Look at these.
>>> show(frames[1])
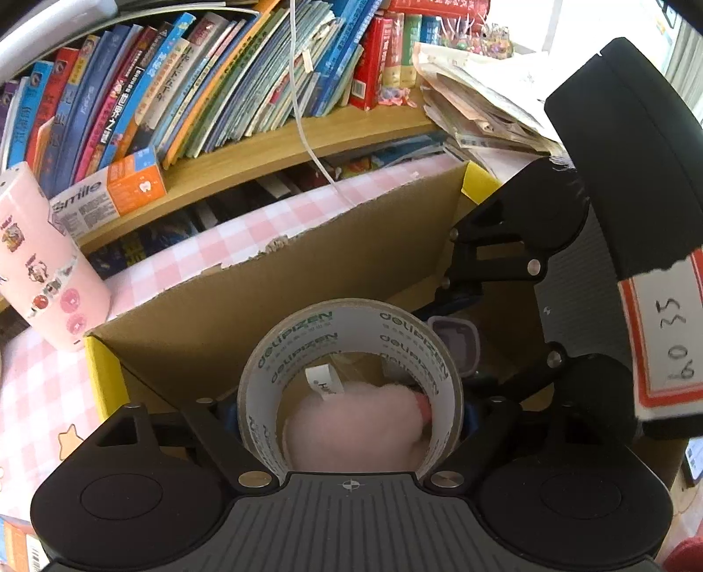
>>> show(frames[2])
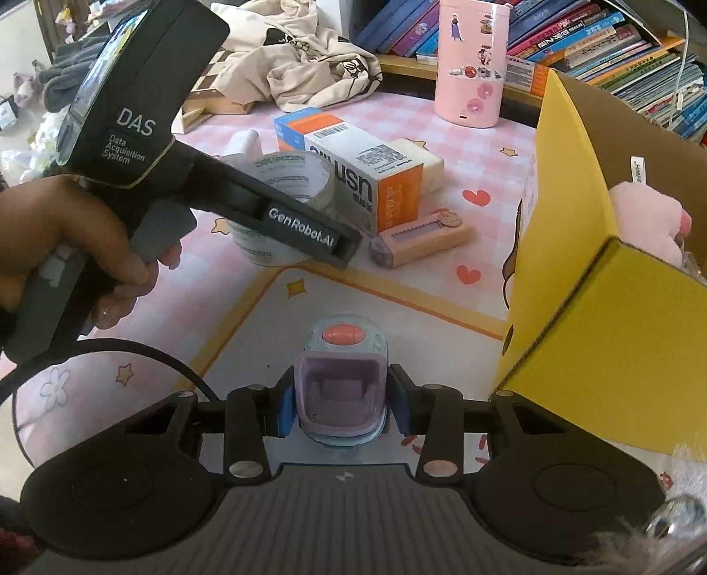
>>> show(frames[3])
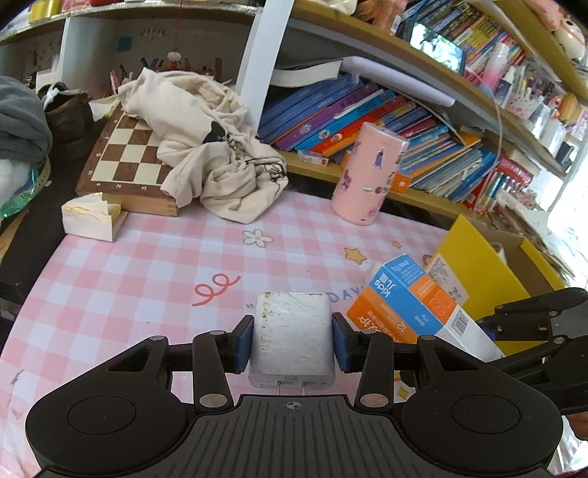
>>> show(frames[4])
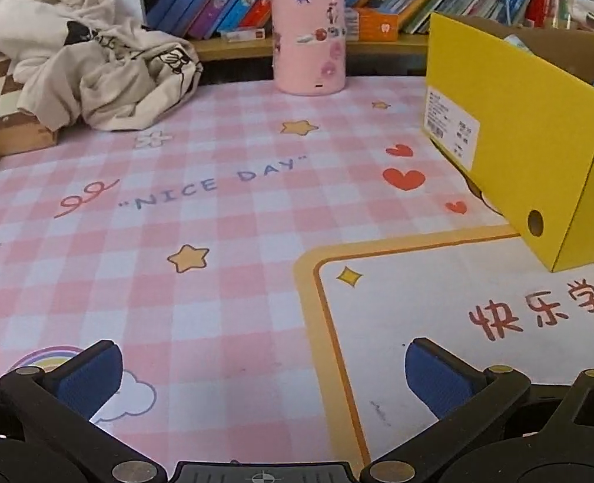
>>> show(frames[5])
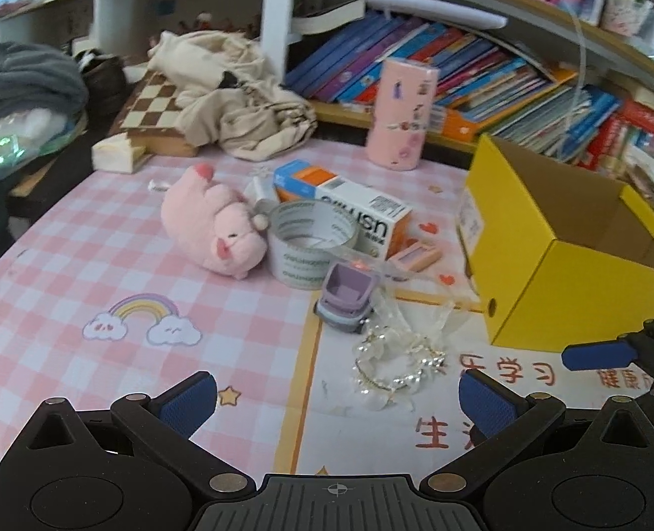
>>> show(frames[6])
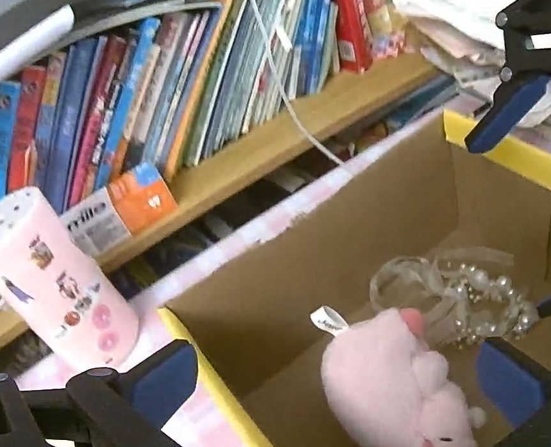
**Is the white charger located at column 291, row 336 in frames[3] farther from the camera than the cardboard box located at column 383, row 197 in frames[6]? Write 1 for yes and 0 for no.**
0

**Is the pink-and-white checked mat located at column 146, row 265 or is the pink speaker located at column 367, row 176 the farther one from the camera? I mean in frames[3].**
pink speaker

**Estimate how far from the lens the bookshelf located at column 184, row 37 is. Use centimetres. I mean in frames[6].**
47.5

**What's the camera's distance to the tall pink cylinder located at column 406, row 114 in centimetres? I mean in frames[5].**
49.3

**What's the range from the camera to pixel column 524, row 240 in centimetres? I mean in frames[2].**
19.7

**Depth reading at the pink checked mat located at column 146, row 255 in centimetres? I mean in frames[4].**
26.9

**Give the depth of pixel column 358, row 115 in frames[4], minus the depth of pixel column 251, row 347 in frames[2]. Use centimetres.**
25.4

